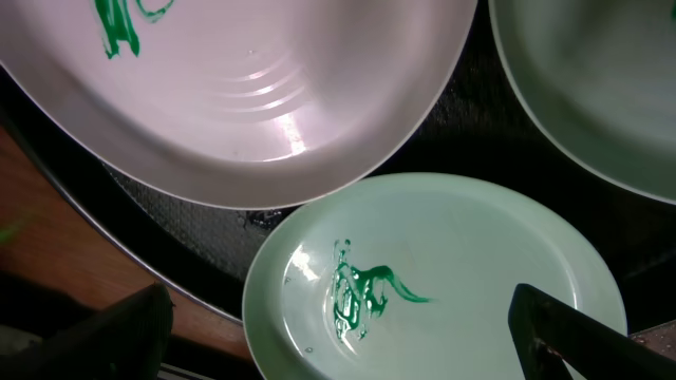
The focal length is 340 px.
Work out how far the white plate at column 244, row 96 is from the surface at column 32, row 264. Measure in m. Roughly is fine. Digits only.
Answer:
0.23
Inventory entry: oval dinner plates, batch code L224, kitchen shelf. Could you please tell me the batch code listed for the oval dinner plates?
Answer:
L224
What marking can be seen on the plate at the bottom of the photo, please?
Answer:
A glossy green smear
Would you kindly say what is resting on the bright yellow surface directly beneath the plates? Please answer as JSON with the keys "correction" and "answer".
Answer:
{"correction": "The surface directly beneath the plates is black, not yellow.", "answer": "plates"}
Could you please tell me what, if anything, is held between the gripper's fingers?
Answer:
Nothing appears to be held
